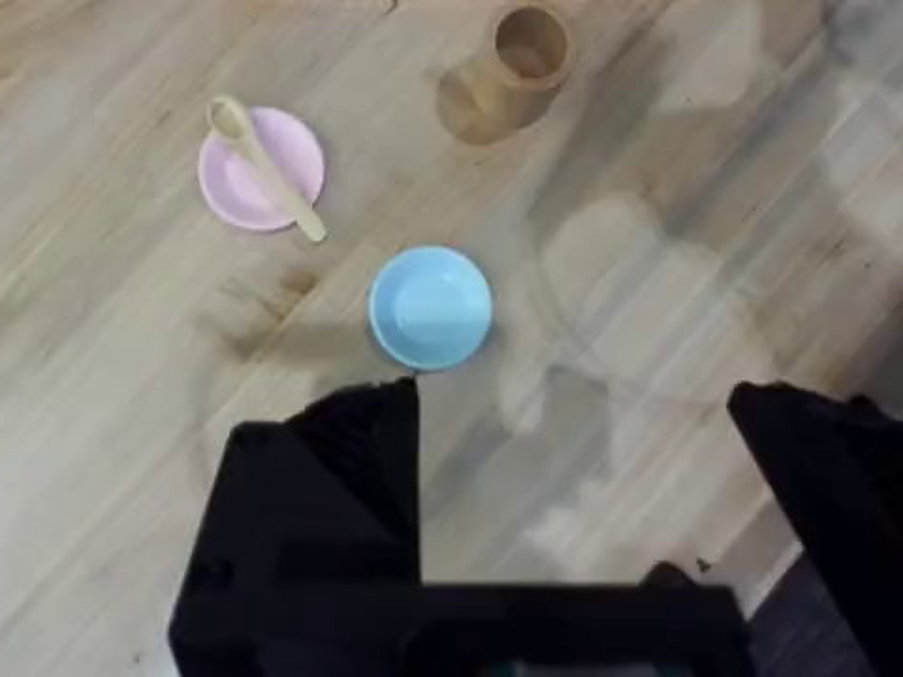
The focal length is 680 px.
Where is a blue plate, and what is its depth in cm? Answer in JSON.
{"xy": [431, 294], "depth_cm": 44.3}
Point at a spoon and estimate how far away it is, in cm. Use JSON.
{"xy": [230, 121], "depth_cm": 43.1}
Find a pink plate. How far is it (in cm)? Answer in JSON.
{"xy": [234, 196], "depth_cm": 43.7}
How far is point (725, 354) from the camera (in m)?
0.46
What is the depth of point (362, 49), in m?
0.46
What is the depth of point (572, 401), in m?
0.45
